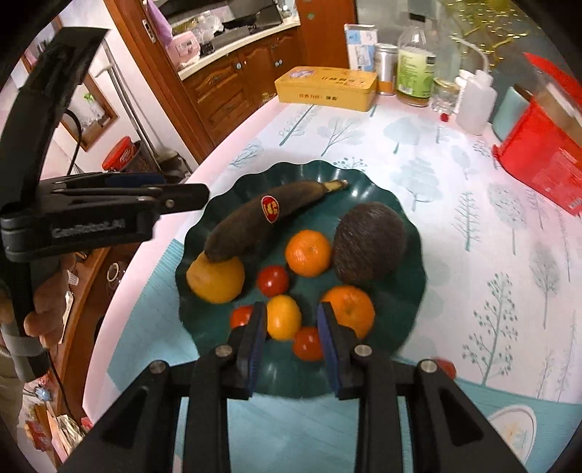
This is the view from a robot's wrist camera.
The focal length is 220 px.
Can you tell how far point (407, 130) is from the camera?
28.2 cm
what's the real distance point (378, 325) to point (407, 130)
29.8 cm
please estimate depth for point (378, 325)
17.0 cm
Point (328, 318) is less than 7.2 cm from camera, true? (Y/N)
N
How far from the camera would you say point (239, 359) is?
7.6 cm
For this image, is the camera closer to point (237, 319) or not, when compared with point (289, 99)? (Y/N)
Y
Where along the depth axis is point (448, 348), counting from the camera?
15.6 cm
